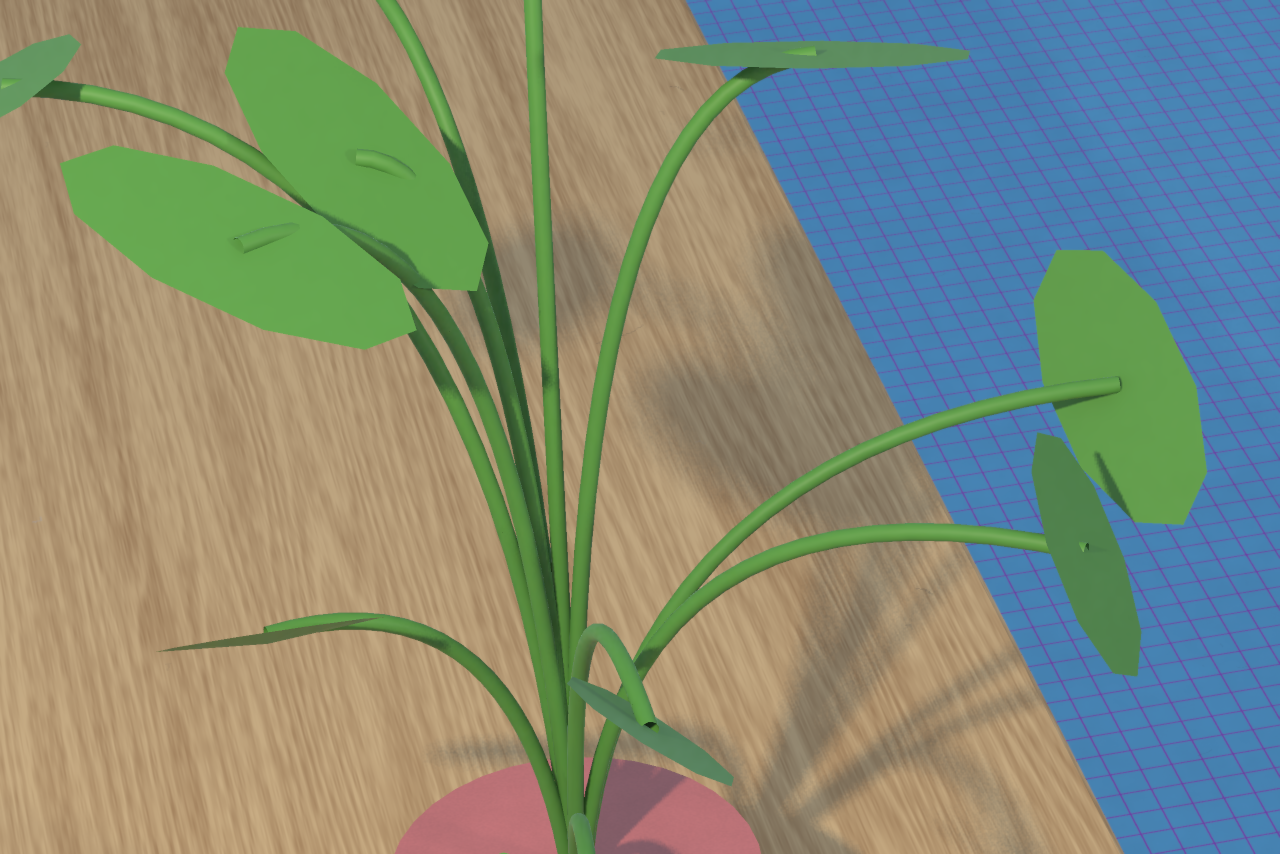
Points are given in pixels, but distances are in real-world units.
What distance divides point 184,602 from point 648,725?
41.5 cm

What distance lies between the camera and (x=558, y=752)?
3.328 ft

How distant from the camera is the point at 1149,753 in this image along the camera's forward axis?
2415 millimetres

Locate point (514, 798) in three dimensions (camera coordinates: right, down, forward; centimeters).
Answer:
(-3.1, 9.2, 106.4)

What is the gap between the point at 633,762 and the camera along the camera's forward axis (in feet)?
3.524

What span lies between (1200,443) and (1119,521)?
5.413ft

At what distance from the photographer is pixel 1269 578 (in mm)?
2551

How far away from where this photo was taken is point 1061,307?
3.276 ft

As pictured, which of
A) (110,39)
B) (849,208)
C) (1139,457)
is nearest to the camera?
(1139,457)

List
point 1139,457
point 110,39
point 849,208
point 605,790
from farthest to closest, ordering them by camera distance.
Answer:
point 849,208
point 110,39
point 605,790
point 1139,457

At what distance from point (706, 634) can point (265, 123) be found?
366mm

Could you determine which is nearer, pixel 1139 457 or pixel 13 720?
pixel 1139 457

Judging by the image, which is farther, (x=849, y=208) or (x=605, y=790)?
(x=849, y=208)

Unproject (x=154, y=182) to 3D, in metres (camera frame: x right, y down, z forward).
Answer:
(-0.100, -0.050, 0.884)

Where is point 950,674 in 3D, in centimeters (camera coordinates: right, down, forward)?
(8.9, 7.1, 123.6)

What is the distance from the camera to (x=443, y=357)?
4.546 feet

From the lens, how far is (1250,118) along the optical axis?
3.009 m

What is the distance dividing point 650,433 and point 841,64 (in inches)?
17.48

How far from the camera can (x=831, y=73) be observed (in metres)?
3.083

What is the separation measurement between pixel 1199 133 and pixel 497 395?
1.696m

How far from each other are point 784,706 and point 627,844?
0.185m

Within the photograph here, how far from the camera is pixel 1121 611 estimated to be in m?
0.919
